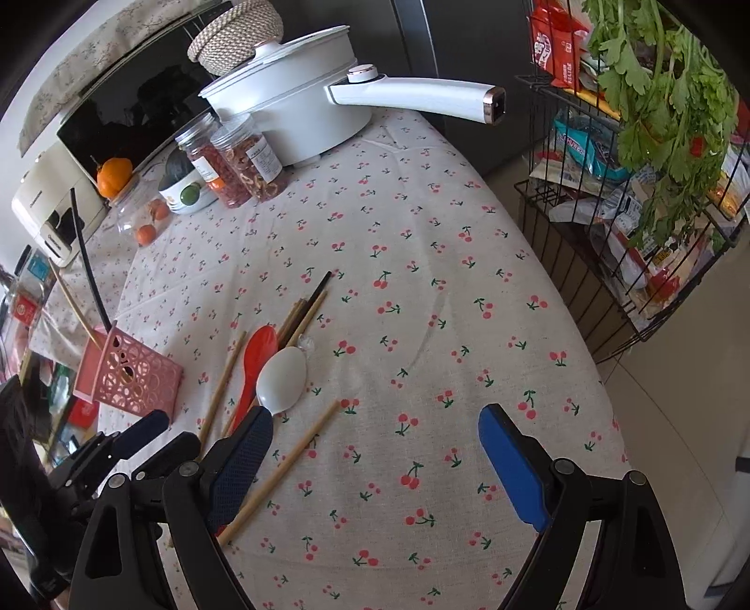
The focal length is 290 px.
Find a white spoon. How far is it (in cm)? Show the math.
Position in the image: (283, 375)
Endpoints: (265, 364), (302, 394)
Span in the image = sqrt((302 - 265)**2 + (394 - 364)**2) = 48 px
Physical span ~ 3.6 cm
Distance = focal length * physical span / span in the image = 290 * 3.6 / 48 = 21.8 cm
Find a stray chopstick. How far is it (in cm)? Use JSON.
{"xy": [300, 446], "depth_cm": 19.0}
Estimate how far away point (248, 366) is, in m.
0.215
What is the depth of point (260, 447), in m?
0.098
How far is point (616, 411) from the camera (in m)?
0.395
